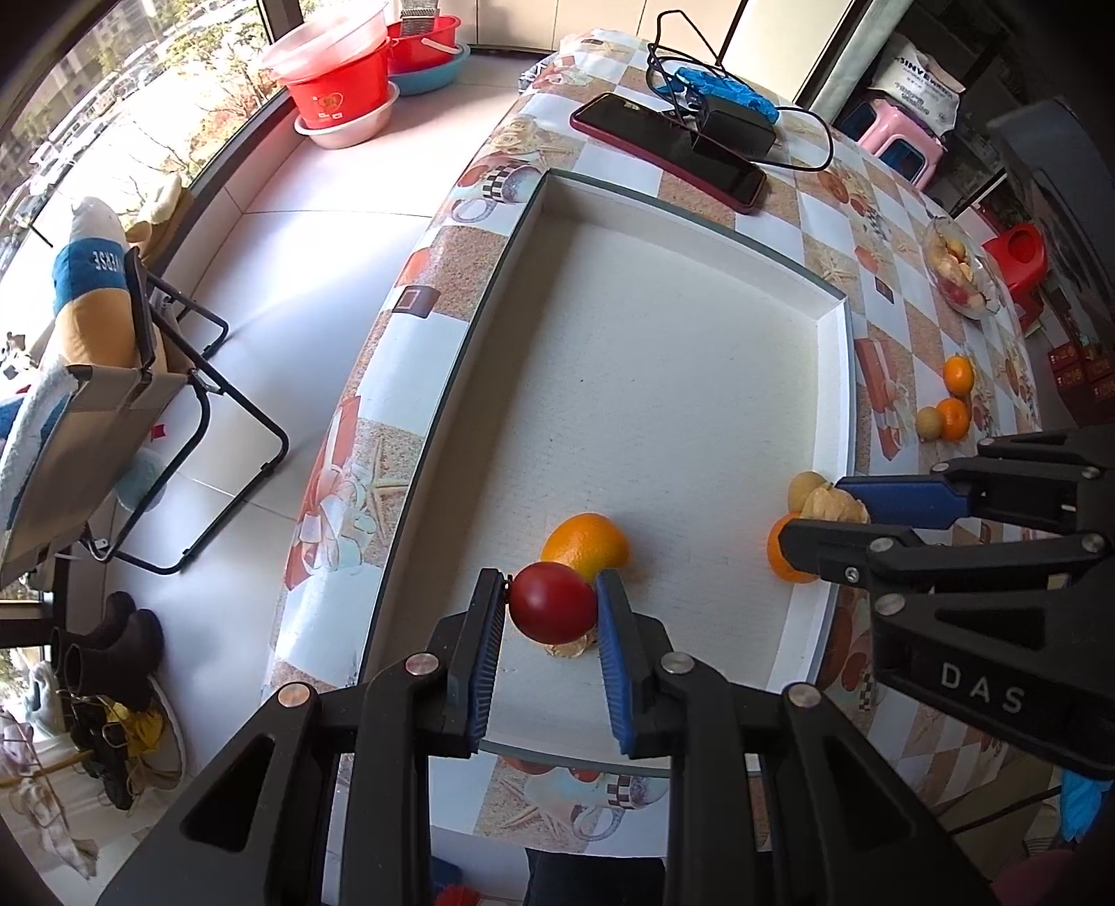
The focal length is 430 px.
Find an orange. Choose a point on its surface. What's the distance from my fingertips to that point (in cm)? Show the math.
Where the fingertips would meet: pixel (546, 587), depth ≈ 13.1 cm
Orange: pixel (586, 542), depth ≈ 17.0 cm
Ahead = object depth − fingertip depth = 17.0 − 13.1 = 3.9 cm
Right of the fingertips ≈ 1.6 cm
Down from the fingertips ≈ -0.8 cm
Total distance = √(ahead² + right² + down²) = √(3.9² + 1.6² + (-0.8)²) = 4.3 cm
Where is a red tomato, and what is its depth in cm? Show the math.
Pixel: (551, 605)
Opposite edges: (552, 562), (552, 644)
Span in the image = 644 − 562 = 82 px
Real span ≈ 2.2 cm
Distance = focal length × real span ÷ span in the image = 430 × 2.2 ÷ 82 = 11.5 cm
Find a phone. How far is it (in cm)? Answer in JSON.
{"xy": [652, 136], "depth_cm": 26.0}
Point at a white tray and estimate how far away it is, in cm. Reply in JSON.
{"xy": [652, 369], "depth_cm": 22.0}
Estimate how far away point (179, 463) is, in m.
0.47
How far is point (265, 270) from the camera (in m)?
0.81
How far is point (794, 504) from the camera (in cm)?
20.2
